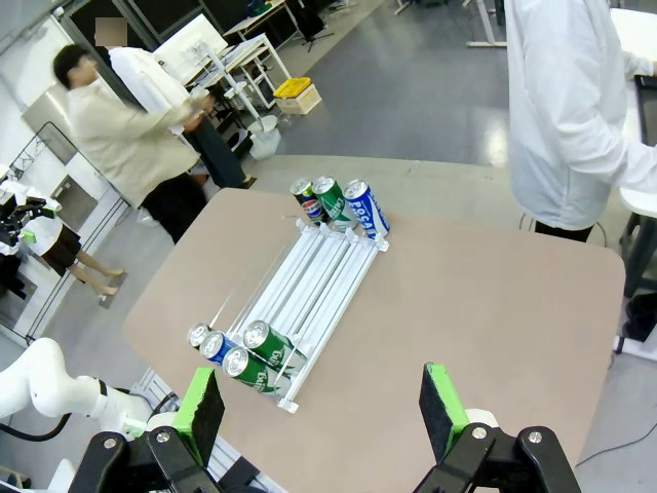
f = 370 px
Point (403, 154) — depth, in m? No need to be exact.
Roughly 2.32 metres

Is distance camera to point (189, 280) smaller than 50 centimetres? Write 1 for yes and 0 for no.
0

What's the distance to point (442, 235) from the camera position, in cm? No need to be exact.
Roughly 70 centimetres

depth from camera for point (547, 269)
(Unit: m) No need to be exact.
Roughly 0.56 metres

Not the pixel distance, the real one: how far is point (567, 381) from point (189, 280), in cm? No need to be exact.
Roughly 93 centimetres

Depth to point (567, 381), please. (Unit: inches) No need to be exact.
Roughly 18 inches

